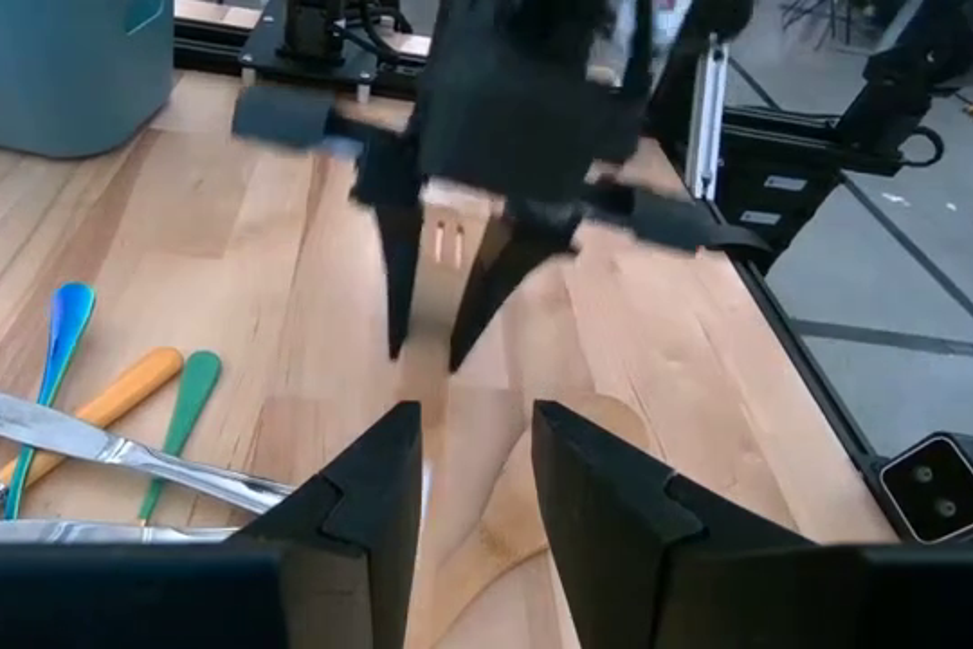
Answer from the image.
<question>Suppose a hand presses on the camera-view right side of the cutlery at x=152, y=372 and shoves it sideways; will the cutlery at x=152, y=372 go away from the gripper or toward the gripper?</question>
<answer>away from the gripper</answer>
<question>Turning the picture 90 degrees anticlockwise into portrait, which half would hold the cutlery at x=152, y=372, the top or bottom?</question>
<answer>bottom</answer>
